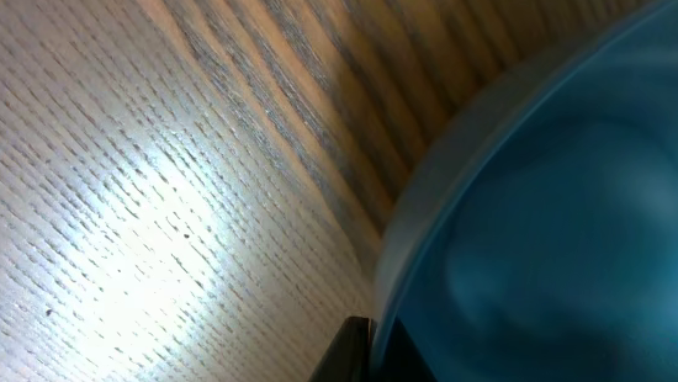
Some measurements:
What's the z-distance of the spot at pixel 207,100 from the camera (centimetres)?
About 11.9 centimetres.
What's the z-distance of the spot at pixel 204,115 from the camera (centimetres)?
About 12.1 centimetres.
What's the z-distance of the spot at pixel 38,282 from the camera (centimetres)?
About 13.4 centimetres.
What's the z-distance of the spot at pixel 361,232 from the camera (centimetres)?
About 13.6 centimetres.
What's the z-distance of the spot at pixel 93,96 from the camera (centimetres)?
About 11.7 centimetres.
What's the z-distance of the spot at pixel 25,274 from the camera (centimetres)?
About 13.2 centimetres.
